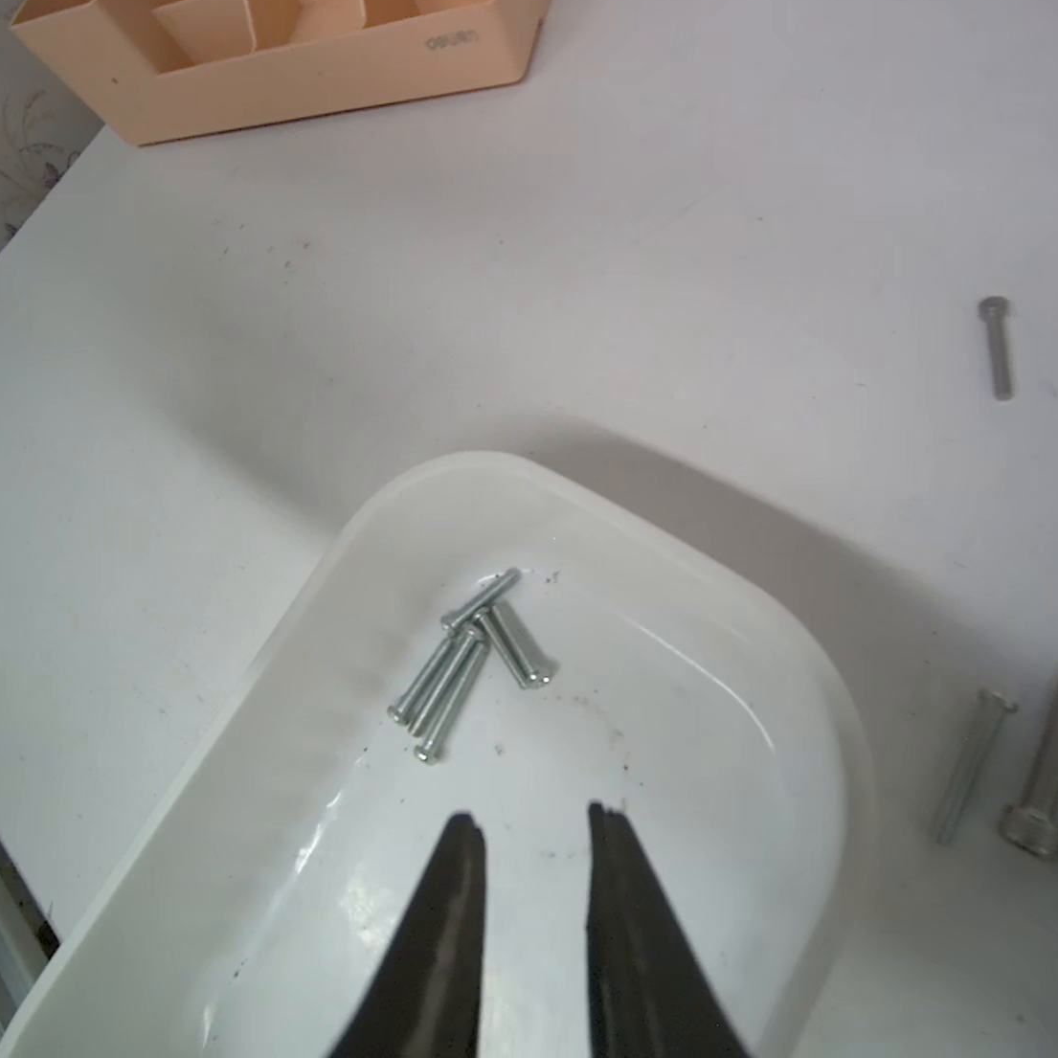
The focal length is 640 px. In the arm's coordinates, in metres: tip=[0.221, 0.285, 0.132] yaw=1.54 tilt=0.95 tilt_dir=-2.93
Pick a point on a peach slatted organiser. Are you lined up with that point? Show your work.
Peach slatted organiser: at (294, 57)
Where the gripper would land, going straight down: (520, 849)
Error right in the image ≈ -0.172 m
Error up in the image ≈ 0.380 m
Image right, in the arm's axes = (cos(yaw), sin(yaw)) = (cos(1.54), sin(1.54)) = (0.031, 1.000)
Image up, in the arm's axes = (-sin(yaw), cos(yaw)) = (-1.000, 0.031)
Move = error right × image right + error up × image up = -0.172 × (0.031, 1.000) + 0.380 × (-1.000, 0.031) = (-0.385, -0.160) m
Goal = tip + move = (0.221, 0.285) + (-0.385, -0.160) = (-0.164, 0.125) m
Distance to move = √((-0.385)² + (-0.160)²) = 0.417 m
Lined up (within 0.02 m)? 0.417 ≥ 0.02, so no
